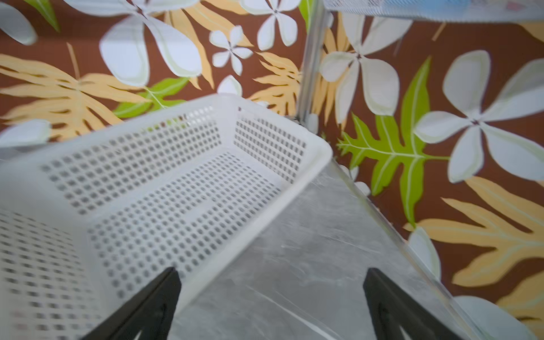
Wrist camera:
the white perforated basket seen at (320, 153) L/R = Right.
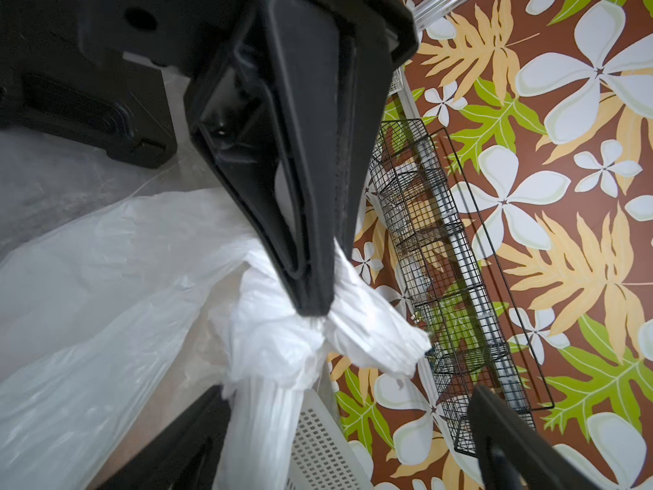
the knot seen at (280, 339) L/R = Left.
